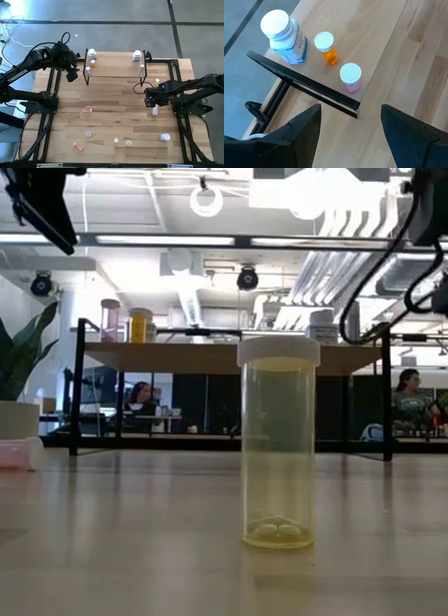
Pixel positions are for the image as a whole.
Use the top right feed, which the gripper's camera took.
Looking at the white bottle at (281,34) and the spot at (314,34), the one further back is the spot at (314,34).
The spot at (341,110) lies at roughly 381 mm from the camera.
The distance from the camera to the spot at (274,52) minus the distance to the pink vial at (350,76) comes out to 88 mm.
